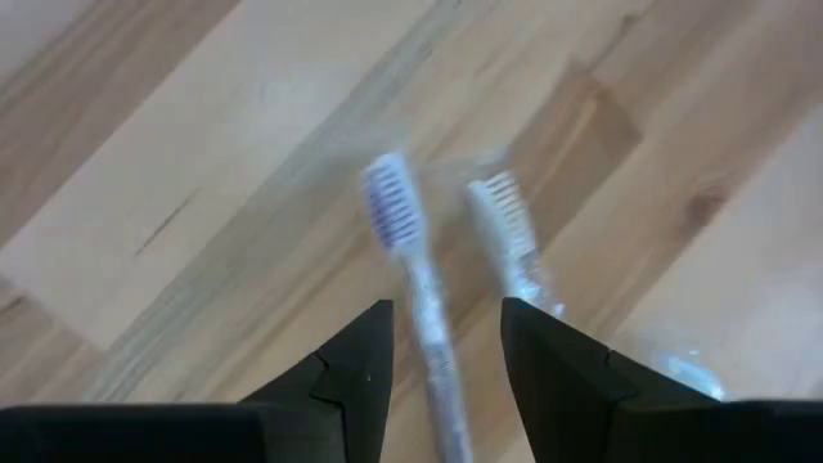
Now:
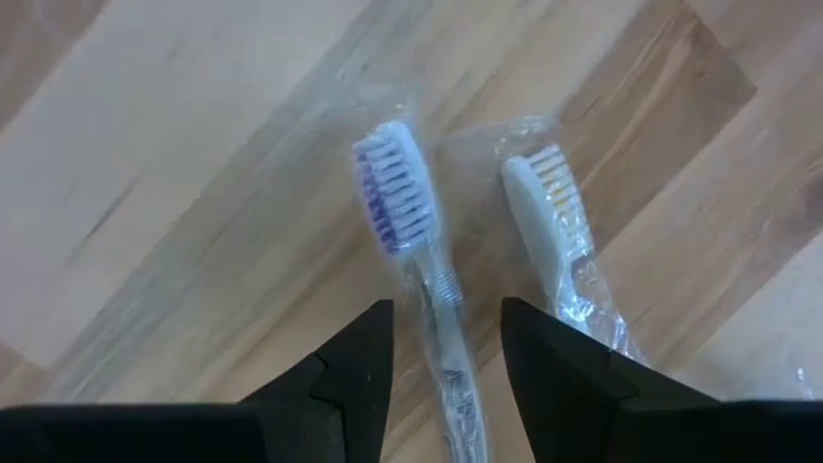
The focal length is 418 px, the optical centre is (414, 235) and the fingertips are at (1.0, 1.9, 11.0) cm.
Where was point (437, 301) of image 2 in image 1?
[424, 286]
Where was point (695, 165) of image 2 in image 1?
[606, 187]
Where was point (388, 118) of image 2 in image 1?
[386, 151]
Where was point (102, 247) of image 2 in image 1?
[161, 247]
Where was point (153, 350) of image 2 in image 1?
[194, 333]
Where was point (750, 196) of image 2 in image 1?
[647, 210]
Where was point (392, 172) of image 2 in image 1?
[390, 190]
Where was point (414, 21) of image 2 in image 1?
[402, 83]
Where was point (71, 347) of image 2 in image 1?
[127, 331]
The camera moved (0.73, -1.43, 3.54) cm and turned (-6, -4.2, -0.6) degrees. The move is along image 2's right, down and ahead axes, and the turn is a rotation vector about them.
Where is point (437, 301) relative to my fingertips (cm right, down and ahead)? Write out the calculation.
In image 1: (424, 286)
Lens distortion: small
Corrected for the turn = (424, 286) rotated by (6, 4.2, 0.6) degrees = (454, 242)
Shift in y = 242 - 301 = -59 px
Pixels from centre = 242 - 235 = 7 px
Depth = (focal length · move down - pixels from centre · move ahead) / shift = (418 · (-1.43) - 7 · 3.54) / (-59) = (-597.74 - 24.78) / (-59) = -622.52 / (-59) = 10.6 cm
Right of the camera = (x - centre x) · depth / focal length = (437 - 414) · 10.6 / 418 = 0.6 cm
Down from the camera = (y - centre y) · depth / focal length = (301 - 235) · 10.6 / 418 = 1.7 cm
Offset = (right, down, depth) - fingertips = (0.6, 1.7, 10.6) - (1.0, 1.9, 11.0) = (-0.4, -0.2, -0.4) cm
Is that point where the fingertips would close? yes
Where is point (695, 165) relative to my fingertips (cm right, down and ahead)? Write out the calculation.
In image 1: (606, 187)
Lens distortion: small
Corrected for the turn = (606, 187) rotated by (6, 4.2, 0.6) degrees = (649, 142)
Shift in x = 649 - 695 = -46 px
Pixels from centre = 649 - 414 = 235 px
Depth = (focal length · move right - pixels from centre · move ahead) / shift = (418 · 0.73 - 235 · 3.54) / (-46) = (305.14 - 831.9) / (-46) = -526.76 / (-46) = 11.5 cm
Right of the camera = (x - centre x) · depth / focal length = (695 - 414) · 11.5 / 418 = 7.7 cm
Down from the camera = (y - centre y) · depth / focal length = (165 - 235) · 11.5 / 418 = -1.9 cm
Offset = (right, down, depth) - fingertips = (7.7, -1.9, 11.5) - (1.0, 1.9, 11.0) = (6.7, -3.8, 0.5) cm
Is that point where the fingertips would close? no
